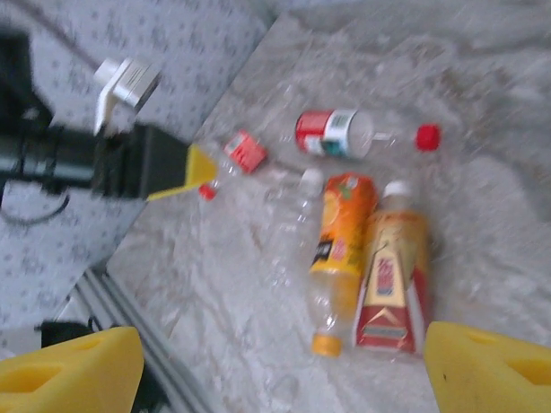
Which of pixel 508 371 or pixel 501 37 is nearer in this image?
pixel 508 371

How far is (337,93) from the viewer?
58.2 cm

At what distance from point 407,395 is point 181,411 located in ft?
0.97

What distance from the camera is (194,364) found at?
48.2cm

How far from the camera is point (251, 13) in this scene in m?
0.85

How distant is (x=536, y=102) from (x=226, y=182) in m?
0.46

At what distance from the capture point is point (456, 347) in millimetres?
77

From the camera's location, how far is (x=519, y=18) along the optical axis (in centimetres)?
45.5

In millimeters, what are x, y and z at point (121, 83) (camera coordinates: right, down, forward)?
(-133, -106, 303)

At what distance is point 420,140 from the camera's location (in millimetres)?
399

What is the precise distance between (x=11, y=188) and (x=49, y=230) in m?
0.10

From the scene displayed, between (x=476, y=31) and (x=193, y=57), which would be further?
(x=193, y=57)

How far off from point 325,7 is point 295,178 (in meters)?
0.42

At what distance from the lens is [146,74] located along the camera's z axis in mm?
314

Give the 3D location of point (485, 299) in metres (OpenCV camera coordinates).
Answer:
(0.199, 0.088, 0.326)

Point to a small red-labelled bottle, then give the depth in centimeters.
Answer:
(238, 154), 56.4 centimeters

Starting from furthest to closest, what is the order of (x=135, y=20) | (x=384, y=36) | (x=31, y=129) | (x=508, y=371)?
(x=135, y=20), (x=384, y=36), (x=31, y=129), (x=508, y=371)

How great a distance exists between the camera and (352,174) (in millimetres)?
411
